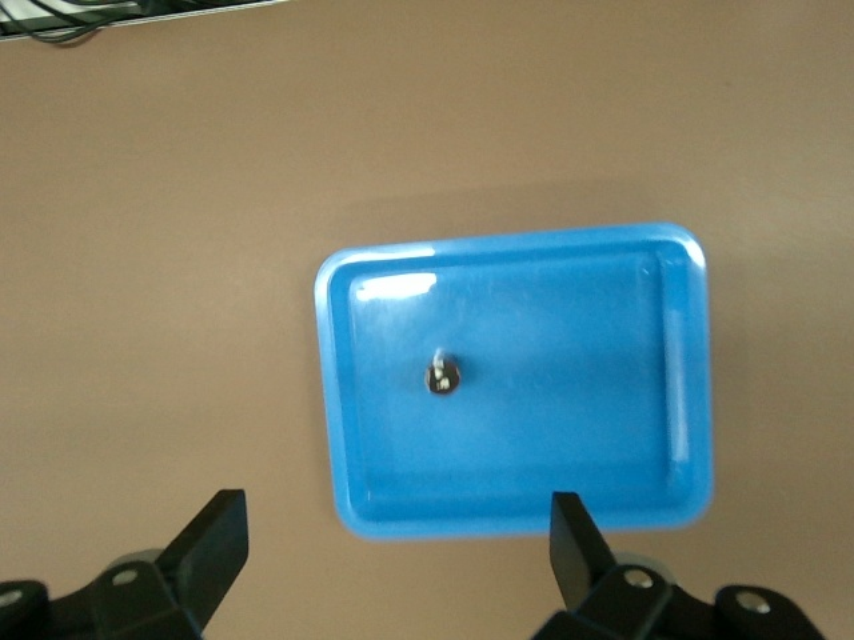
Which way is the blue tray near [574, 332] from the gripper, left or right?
Should be right.
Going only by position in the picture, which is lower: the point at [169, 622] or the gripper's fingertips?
In the picture, the point at [169, 622] appears lower than the gripper's fingertips.
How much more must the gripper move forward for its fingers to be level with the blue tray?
Estimated 30.6 centimetres.
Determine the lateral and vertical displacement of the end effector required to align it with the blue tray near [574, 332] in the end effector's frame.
It's 13.9 centimetres right and 2.9 centimetres up in the gripper's frame.
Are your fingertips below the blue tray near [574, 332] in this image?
Yes.
